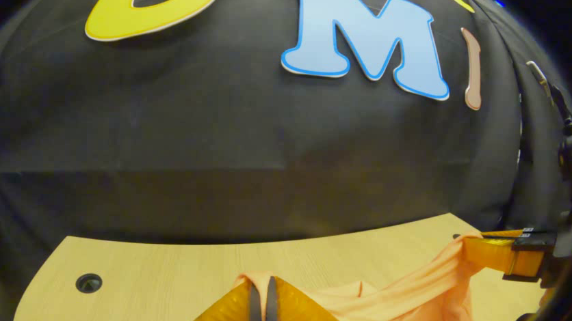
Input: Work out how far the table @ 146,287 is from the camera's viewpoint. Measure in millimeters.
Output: 236 mm
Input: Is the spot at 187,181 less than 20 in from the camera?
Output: yes
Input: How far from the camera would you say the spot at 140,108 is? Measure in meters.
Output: 0.291 m
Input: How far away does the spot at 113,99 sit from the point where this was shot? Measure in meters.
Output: 0.270 m
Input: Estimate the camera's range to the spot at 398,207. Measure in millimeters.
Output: 495 mm
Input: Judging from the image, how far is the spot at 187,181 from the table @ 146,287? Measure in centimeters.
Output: 21.9 cm
